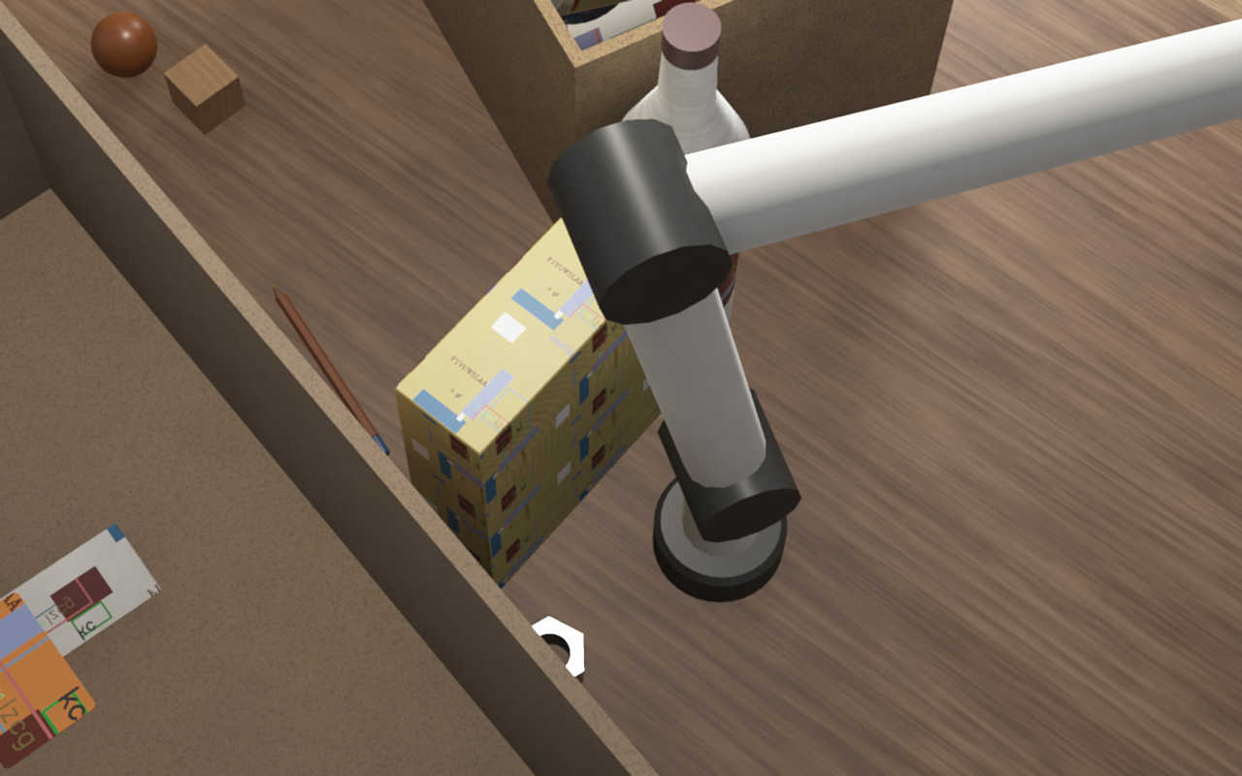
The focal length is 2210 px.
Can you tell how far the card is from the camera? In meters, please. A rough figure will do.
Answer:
1.1
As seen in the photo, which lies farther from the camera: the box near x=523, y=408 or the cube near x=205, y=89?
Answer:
cube
